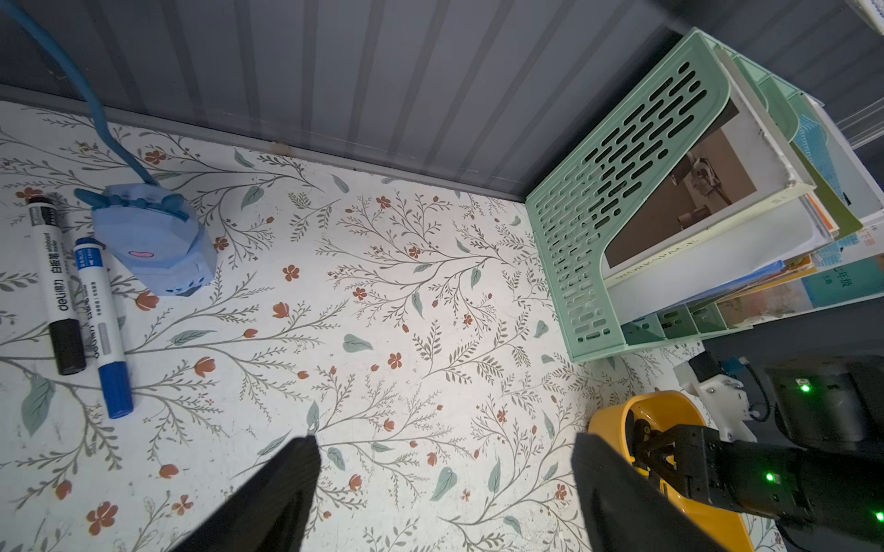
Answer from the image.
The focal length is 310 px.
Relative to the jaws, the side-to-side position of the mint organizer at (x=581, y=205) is 0.19 meters right.
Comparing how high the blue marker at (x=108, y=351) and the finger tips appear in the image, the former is higher.
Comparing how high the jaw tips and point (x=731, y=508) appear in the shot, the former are higher.
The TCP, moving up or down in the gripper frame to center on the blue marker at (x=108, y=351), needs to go 0.07 meters down.
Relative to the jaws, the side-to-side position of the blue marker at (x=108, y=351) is 0.25 meters left.
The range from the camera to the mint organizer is 0.42 meters.
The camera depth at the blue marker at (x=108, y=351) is 0.24 meters.
